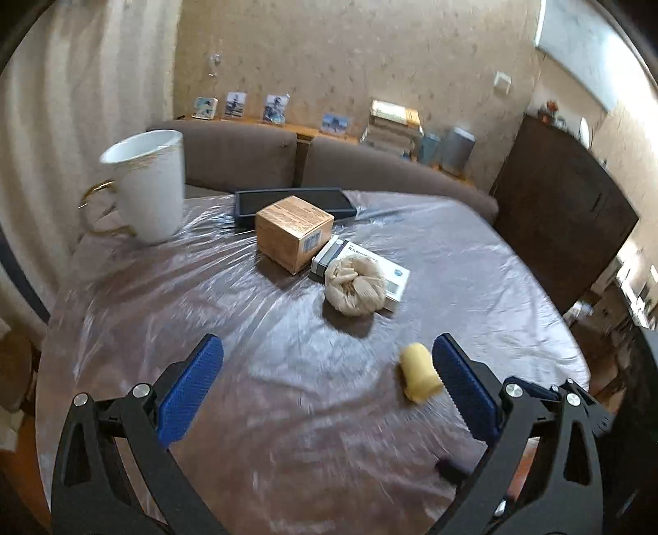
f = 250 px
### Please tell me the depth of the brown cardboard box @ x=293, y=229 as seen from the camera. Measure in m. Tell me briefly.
The z-distance from the camera to the brown cardboard box @ x=293, y=229 is 0.229 metres.

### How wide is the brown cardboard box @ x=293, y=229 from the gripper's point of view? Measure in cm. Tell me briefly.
The brown cardboard box @ x=293, y=229 has a width of 7.0 centimetres.

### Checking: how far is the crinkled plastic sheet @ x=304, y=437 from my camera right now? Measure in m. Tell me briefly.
The crinkled plastic sheet @ x=304, y=437 is at a depth of 0.148 metres.

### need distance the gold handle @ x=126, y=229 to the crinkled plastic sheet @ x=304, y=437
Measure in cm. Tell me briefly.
Straight-line distance, the gold handle @ x=126, y=229 to the crinkled plastic sheet @ x=304, y=437: 26.5 centimetres.

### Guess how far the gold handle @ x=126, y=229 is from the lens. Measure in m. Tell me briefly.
Looking through the camera, the gold handle @ x=126, y=229 is about 0.209 metres away.

